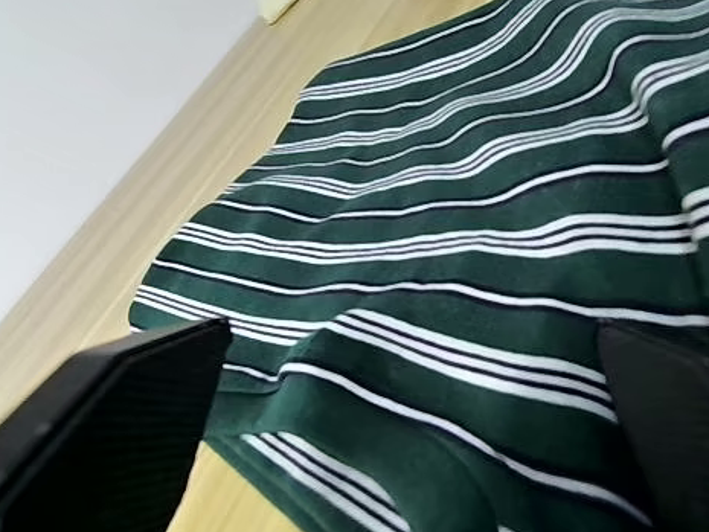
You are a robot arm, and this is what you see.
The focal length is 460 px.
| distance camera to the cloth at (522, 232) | 13.0 centimeters |
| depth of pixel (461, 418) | 9.5 centimeters |
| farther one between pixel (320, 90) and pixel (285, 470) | pixel (320, 90) |
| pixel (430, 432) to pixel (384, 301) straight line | 5.3 centimeters |
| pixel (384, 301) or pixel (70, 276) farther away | pixel (70, 276) |
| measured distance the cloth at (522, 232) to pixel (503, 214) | 1.2 centimeters |
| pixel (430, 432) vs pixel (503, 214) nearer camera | pixel (430, 432) |
